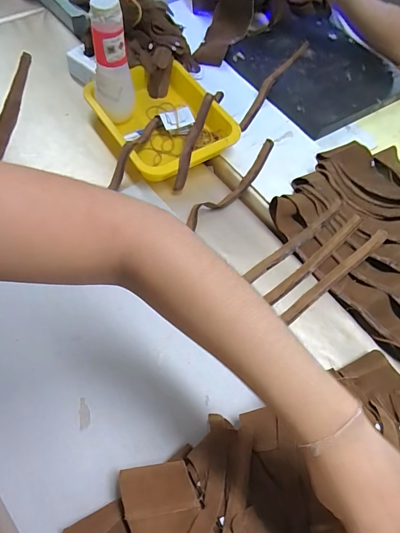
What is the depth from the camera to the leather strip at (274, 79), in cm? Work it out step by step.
Edges: (306, 41), (239, 128)
Real span across the line of sight ≈ 22.2 cm
Span in pixels = √((306 − 239)² + (128 − 41)²) = 110 px
Focal length ≈ 330 px
Distance = focal length × real span ÷ span in pixels = 330 × 22.2 ÷ 110 = 66.6 cm
